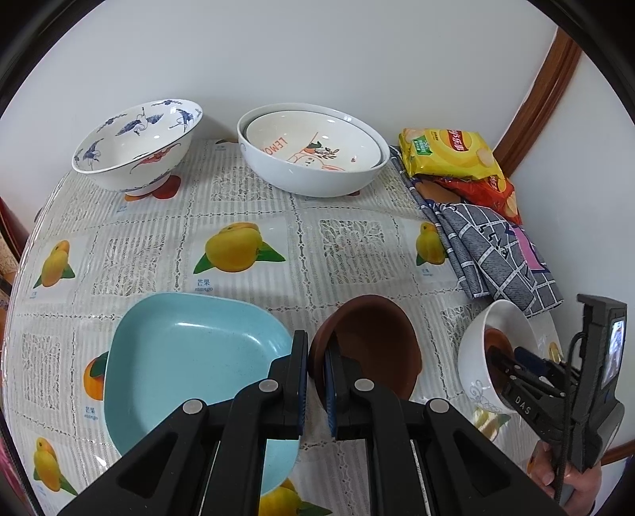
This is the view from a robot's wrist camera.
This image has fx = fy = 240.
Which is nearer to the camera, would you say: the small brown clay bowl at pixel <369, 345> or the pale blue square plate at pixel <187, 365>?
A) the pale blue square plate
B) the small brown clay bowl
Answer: B
